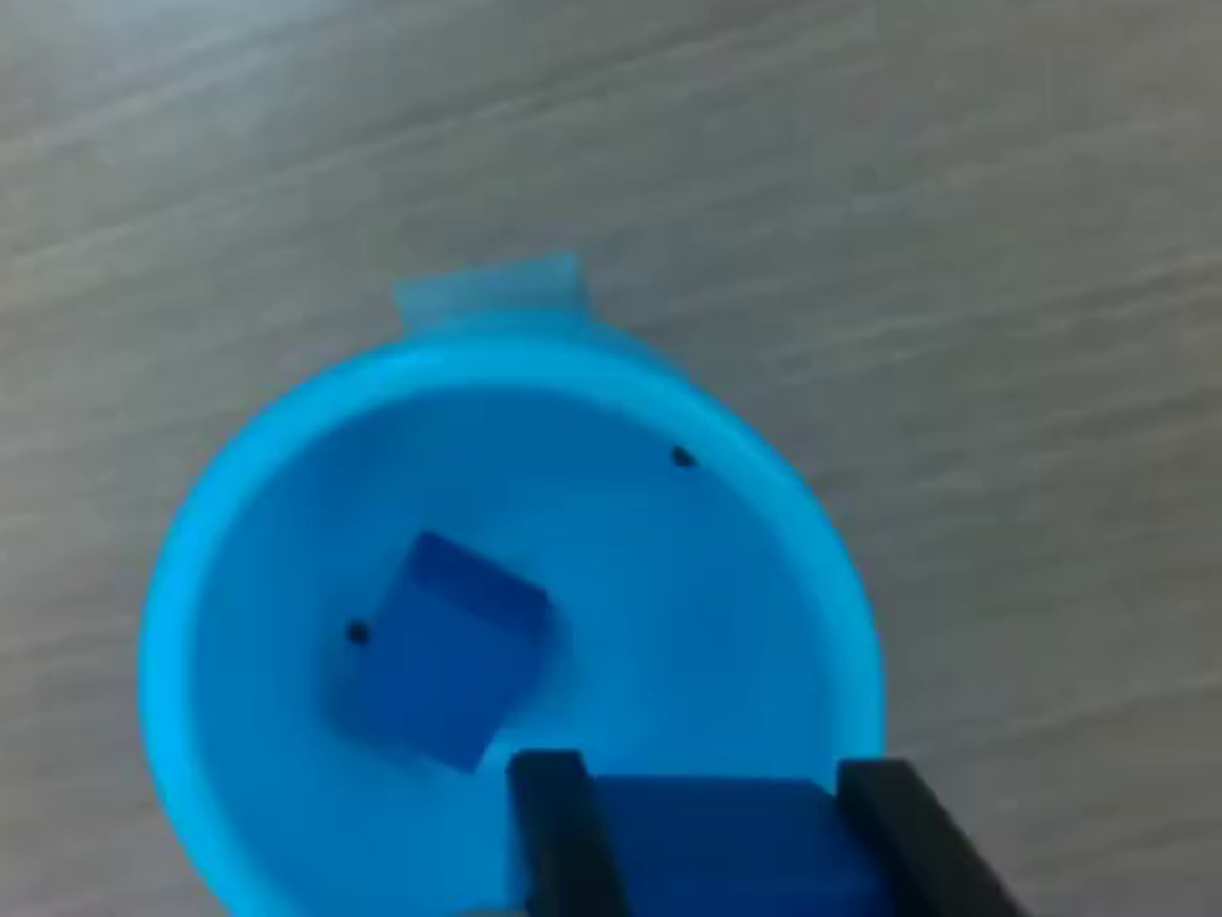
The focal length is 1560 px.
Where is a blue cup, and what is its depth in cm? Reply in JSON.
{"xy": [518, 431], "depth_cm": 27.2}
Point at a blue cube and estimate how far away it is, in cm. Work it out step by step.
Location: (449, 662)
Opposite edges: (405, 744), (498, 567)
Size in pixels = √((498 − 405)² + (744 − 567)²) = 200 px
True size ≈ 3.4 cm
Depth = focal length × true size / size in pixels = 1560 × 3.4 / 200 = 26.5 cm
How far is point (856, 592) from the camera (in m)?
0.201
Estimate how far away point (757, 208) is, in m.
0.269
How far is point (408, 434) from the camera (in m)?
0.274
